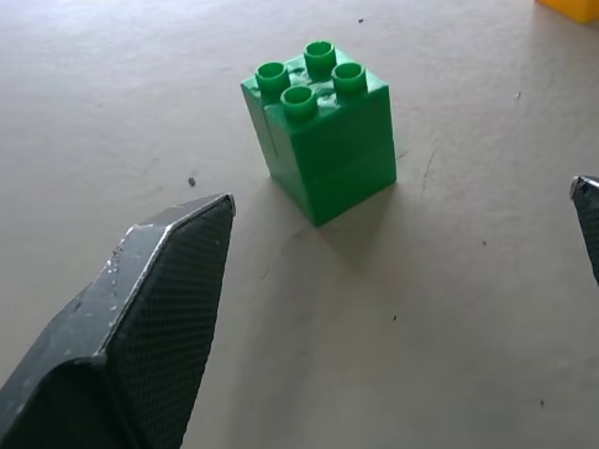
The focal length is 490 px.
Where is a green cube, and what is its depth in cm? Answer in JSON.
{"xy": [320, 110], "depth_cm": 13.0}
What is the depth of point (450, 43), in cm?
21.1
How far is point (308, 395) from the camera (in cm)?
10.9
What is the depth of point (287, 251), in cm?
14.0
